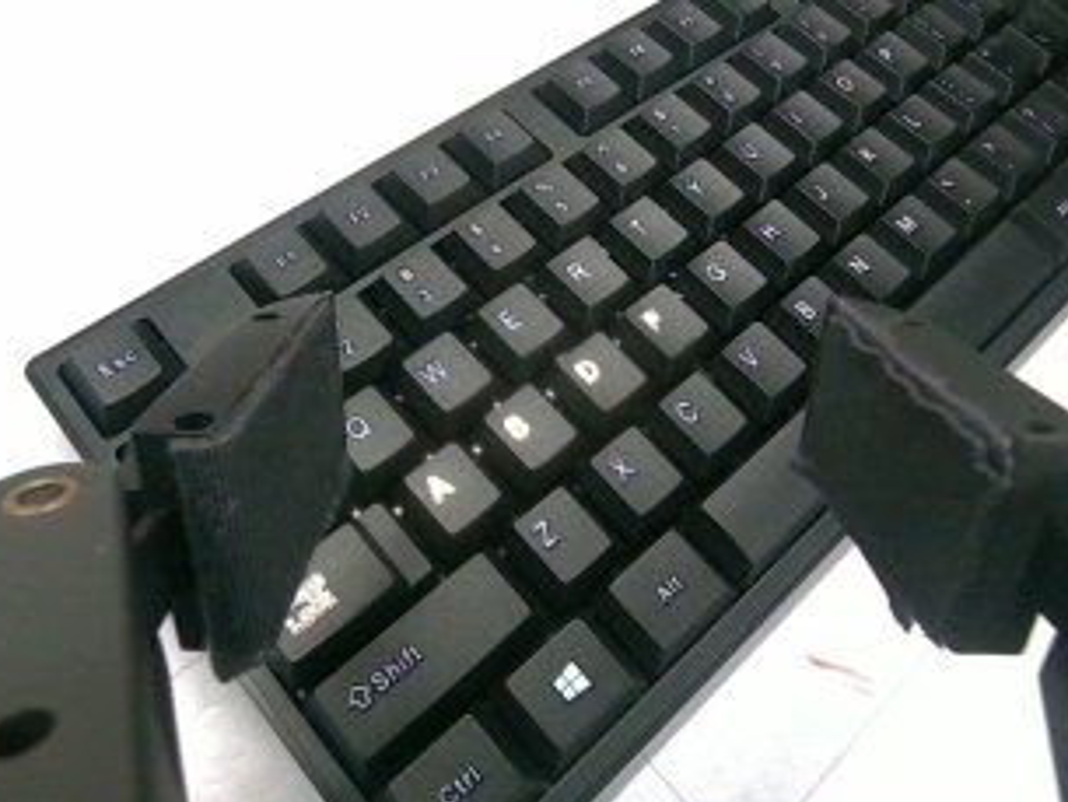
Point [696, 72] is 0.018 m above the table.
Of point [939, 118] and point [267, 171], point [939, 118] is higher.
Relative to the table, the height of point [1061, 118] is 0.020 m.
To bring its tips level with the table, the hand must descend 0.055 m.
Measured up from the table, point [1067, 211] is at 0.019 m.
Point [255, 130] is 0.000 m above the table.
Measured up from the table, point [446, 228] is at 0.018 m.
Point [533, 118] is 0.018 m above the table.
